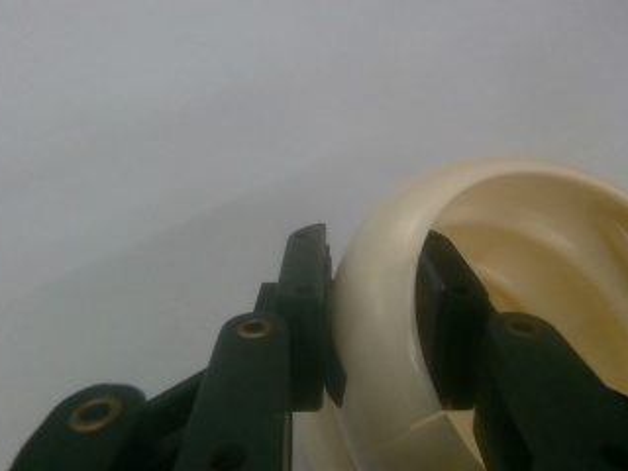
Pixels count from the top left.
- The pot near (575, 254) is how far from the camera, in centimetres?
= 11.6
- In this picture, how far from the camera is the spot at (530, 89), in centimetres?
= 27.5
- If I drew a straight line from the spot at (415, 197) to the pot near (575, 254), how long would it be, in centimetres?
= 5.9
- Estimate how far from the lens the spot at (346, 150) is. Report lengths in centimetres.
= 22.4
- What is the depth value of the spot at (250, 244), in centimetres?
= 19.0
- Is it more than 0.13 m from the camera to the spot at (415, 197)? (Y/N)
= N
